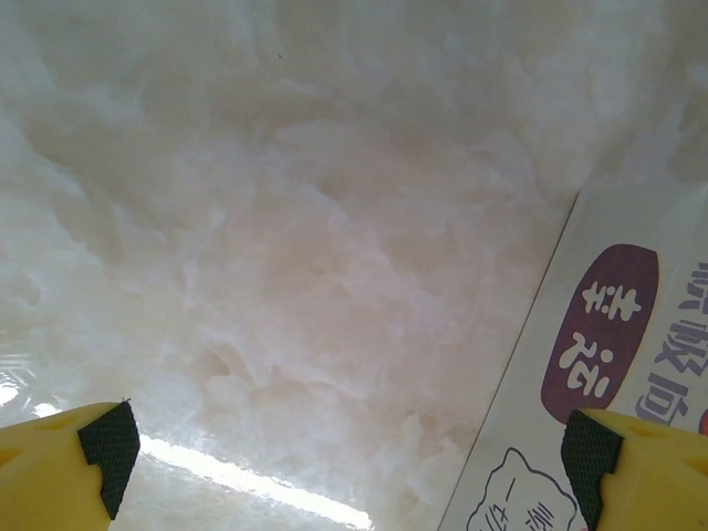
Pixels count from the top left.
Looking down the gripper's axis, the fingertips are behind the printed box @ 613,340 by 5.0 cm.
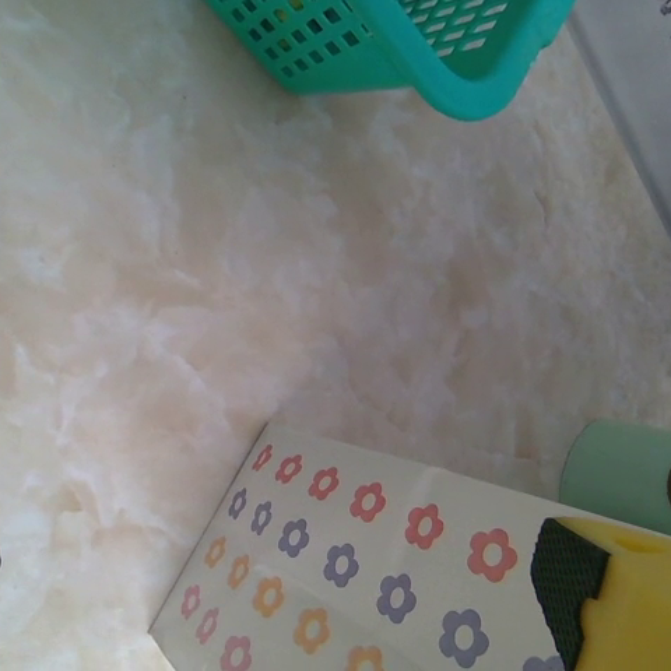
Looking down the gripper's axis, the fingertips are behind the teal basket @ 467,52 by 17.1 cm.
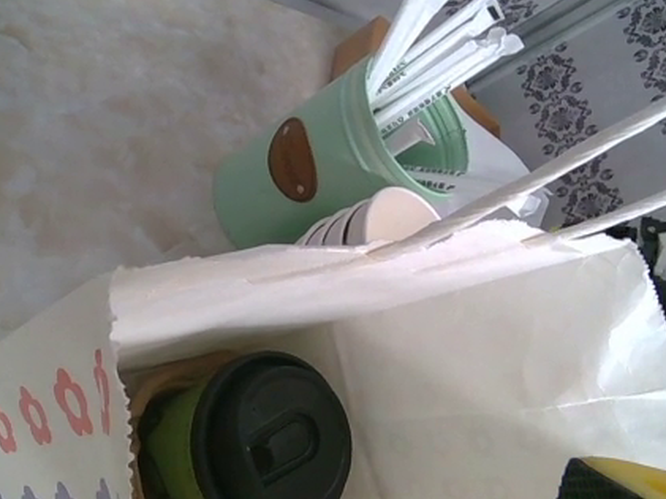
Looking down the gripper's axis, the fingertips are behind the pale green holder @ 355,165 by 29.6 cm.
